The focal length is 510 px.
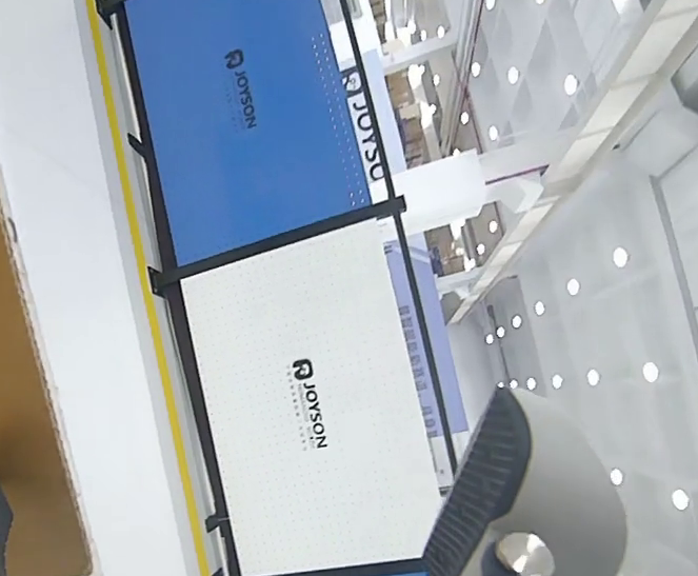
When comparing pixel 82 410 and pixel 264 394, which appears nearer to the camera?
pixel 82 410

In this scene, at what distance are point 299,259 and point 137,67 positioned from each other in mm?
1323

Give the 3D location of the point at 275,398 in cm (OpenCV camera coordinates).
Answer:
(-33.8, 50.9, 217.6)

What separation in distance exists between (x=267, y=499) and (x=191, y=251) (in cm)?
119.6

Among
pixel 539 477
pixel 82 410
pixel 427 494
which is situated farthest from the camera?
pixel 427 494

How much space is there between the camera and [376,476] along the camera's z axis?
6.801 ft

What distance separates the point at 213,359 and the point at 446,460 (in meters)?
1.096

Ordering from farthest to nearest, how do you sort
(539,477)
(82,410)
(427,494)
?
(427,494) > (82,410) > (539,477)

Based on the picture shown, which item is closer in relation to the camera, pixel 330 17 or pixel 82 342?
pixel 82 342

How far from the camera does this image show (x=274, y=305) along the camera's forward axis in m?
2.251

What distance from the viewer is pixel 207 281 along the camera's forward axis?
230.5 cm

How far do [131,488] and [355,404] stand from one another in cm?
96.8

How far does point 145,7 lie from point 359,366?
2097 millimetres

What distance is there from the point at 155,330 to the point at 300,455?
0.848 m

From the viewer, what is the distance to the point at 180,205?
238.6 cm

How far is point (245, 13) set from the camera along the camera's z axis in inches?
98.85

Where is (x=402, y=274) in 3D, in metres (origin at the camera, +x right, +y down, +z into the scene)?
(0.200, -0.028, 2.238)

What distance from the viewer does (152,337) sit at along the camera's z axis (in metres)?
2.097

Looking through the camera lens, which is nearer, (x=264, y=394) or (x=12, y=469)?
(x=12, y=469)

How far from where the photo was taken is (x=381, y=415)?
6.963 ft

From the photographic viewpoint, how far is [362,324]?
220.2 centimetres

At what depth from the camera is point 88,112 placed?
2.046 metres

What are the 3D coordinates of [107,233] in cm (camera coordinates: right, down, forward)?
(-97.8, -21.2, 194.7)
